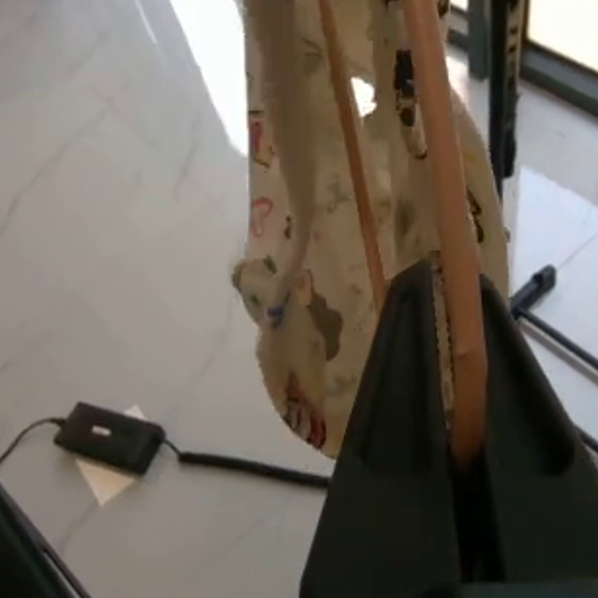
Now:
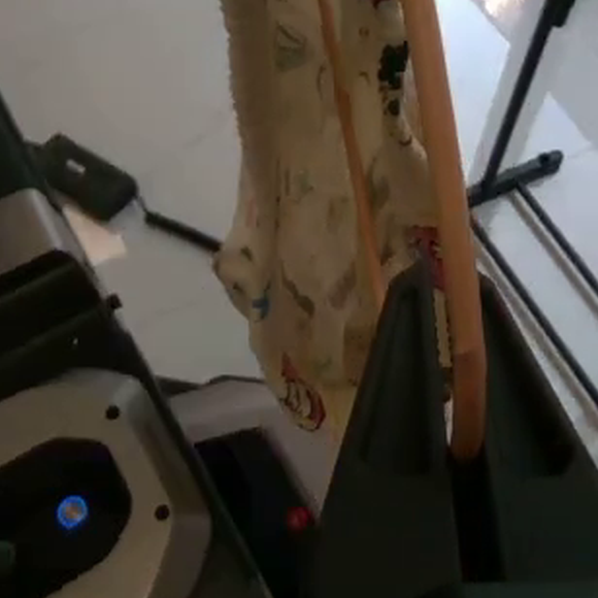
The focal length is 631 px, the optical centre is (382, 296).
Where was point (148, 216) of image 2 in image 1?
[181, 457]
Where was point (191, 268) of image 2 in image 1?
[235, 497]
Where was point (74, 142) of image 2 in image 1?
[96, 407]
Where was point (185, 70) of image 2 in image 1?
[179, 304]
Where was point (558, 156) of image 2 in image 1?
[550, 271]
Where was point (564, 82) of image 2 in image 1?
[530, 197]
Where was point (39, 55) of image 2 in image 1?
[44, 332]
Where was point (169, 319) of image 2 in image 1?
[228, 556]
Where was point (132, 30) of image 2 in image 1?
[122, 280]
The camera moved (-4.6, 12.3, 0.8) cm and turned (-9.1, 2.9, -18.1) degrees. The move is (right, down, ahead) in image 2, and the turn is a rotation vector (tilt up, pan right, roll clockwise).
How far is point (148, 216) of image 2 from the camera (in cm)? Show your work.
Same point in image 1: (181, 457)
Lens distortion: small
Without the rotation = (181, 457) rotated by (9.1, -2.9, 18.1) degrees = (125, 283)
Shift in y = 283 - 216 = 67 px
Pixels from centre = 283 - 296 = -13 px
Depth = (focal length × move down - pixels from centre × move ahead) / shift = (631 × 12.3 - (-13) × 0.8) / 67 = (7761.3 - (-10.4)) / 67 = 7771.7 / 67 = 116.0 cm
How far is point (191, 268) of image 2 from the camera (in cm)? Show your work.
Same point in image 1: (235, 497)
Lens distortion: small
Without the rotation = (235, 497) rotated by (9.1, -2.9, 18.1) degrees = (167, 336)
Shift in y = 336 - 268 = 68 px
Pixels from centre = 336 - 296 = 40 px
Depth = (focal length × move down - pixels from centre × move ahead) / shift = (631 × 12.3 - 40 × 0.8) / 68 = (7761.3 - 32) / 68 = 7729.3 / 68 = 113.7 cm
